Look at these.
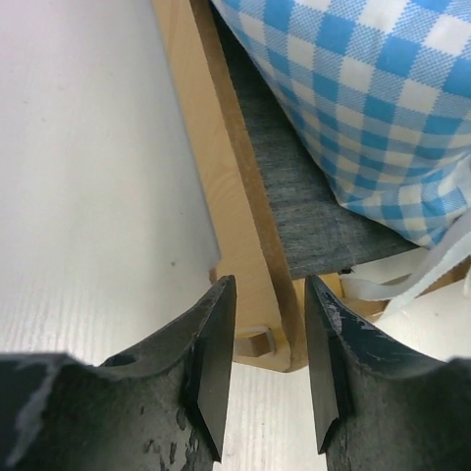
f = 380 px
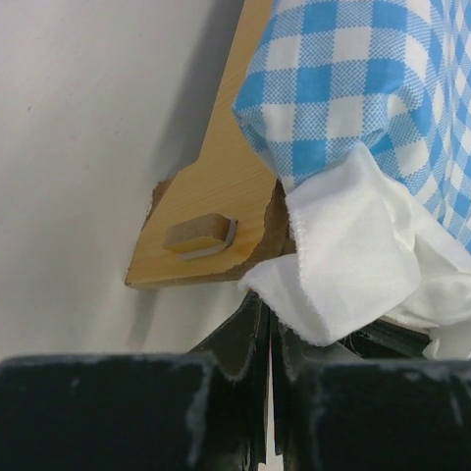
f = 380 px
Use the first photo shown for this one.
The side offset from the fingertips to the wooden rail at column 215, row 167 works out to 1.0 inches to the left.
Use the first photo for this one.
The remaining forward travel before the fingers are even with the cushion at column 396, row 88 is 1.7 inches.
